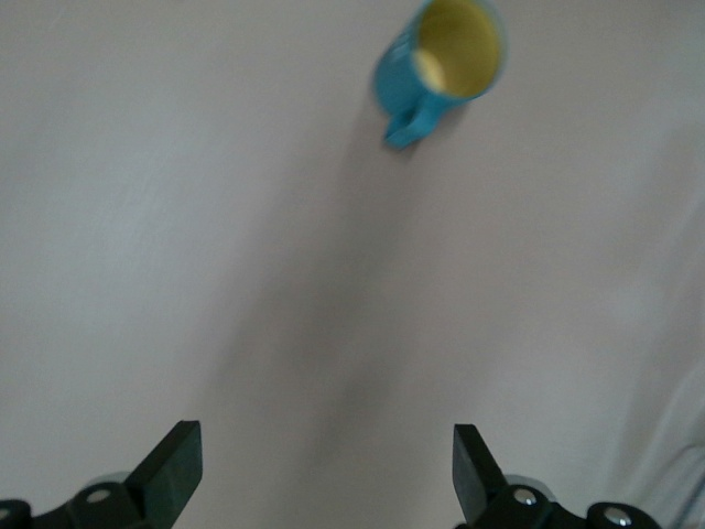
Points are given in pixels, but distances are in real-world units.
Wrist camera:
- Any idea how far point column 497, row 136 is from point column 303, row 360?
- Estimated: 30.1 centimeters.
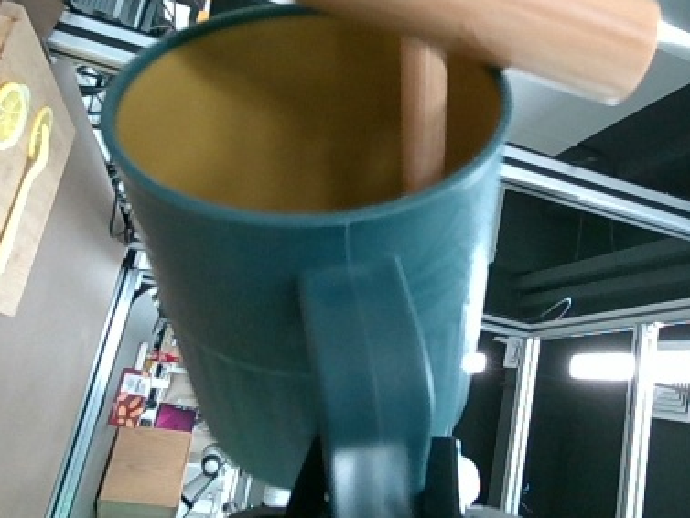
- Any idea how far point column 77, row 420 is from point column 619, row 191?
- Estimated: 146.7 centimeters.
